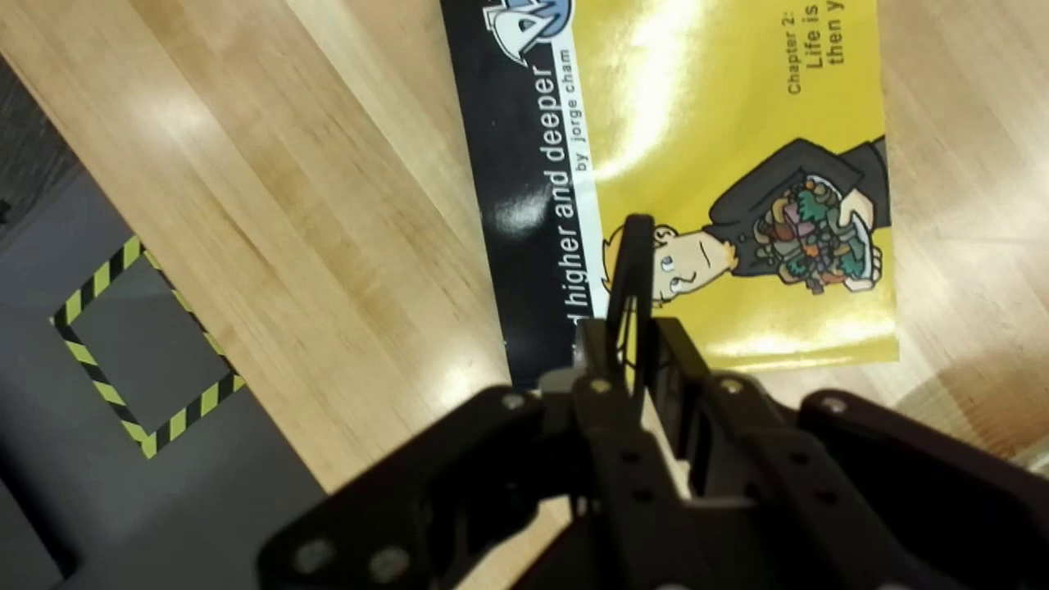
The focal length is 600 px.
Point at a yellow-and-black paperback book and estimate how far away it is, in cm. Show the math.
Pixel: (683, 111)
Endpoints: (476, 193), (886, 167)
Size in the image = sqrt((886 - 476)**2 + (193 - 167)**2) = 411 px
Physical size ~ 19.2 cm
Distance = focal length * physical size / size in the image = 600 * 19.2 / 411 = 28.0 cm
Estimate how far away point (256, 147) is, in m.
0.354
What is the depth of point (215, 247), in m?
0.376
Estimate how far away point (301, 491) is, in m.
1.648
